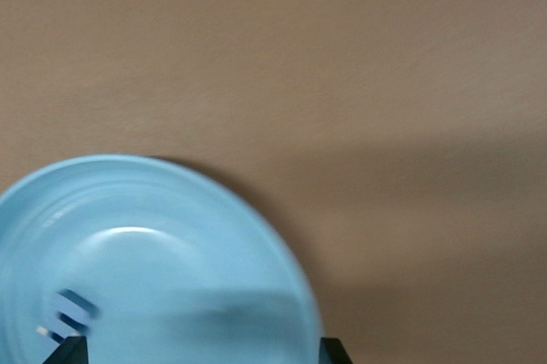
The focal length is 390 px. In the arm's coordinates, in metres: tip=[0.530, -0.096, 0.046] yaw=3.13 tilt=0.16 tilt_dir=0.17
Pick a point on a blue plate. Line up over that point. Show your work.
Blue plate: at (204, 228)
Where the gripper would land: (222, 316)
Gap right in the image ~ -0.007 m
Gap up in the image ~ 0.049 m
Image right, in the arm's axes = (cos(yaw), sin(yaw)) = (cos(3.13), sin(3.13)) = (-1.000, 0.012)
Image up, in the arm's axes = (-sin(yaw), cos(yaw)) = (-0.012, -1.000)
Move = gap right * image right + gap up * image up = -0.007 * (-1.000, 0.012) + 0.049 * (-0.012, -1.000) = (0.006, -0.049) m
Goal = tip + move = (0.530, -0.096) + (0.006, -0.049) = (0.536, -0.145) m
Distance to move = sqrt(0.006**2 + (-0.049)**2) = 0.049 m
Already lined up (within 0.02 m)? 0.049 >= 0.02, so no
